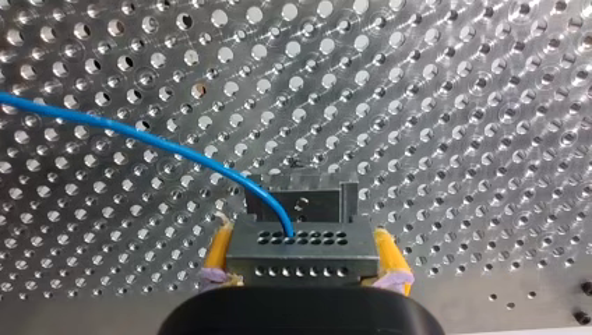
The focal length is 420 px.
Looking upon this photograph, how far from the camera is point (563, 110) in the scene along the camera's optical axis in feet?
0.855

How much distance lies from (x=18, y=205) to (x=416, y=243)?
0.284 meters

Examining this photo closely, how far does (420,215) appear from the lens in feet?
0.982

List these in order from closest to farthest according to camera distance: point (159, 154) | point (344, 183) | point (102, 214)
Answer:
1. point (344, 183)
2. point (159, 154)
3. point (102, 214)

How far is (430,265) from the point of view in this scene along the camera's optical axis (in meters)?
0.315

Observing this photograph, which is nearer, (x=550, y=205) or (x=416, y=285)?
(x=550, y=205)

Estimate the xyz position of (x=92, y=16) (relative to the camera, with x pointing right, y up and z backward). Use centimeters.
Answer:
(-11.6, 9.3, -23.9)

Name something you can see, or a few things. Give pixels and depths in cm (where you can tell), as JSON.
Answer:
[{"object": "blue cable", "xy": [140, 137]}, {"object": "perforated table", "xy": [453, 105], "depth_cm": 26.0}, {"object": "grey connector", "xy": [300, 247], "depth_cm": 13.2}]

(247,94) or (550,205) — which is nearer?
(247,94)

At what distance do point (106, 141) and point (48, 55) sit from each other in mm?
60

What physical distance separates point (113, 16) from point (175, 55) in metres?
0.038

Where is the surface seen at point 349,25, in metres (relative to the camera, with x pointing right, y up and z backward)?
(0.030, 0.087, -0.240)

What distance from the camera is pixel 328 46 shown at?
0.805 ft

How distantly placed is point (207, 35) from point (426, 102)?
138 mm

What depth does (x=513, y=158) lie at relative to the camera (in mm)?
276

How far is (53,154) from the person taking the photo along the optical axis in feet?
0.912

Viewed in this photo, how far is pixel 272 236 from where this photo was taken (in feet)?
0.453

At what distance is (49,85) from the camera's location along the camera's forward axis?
0.259 meters
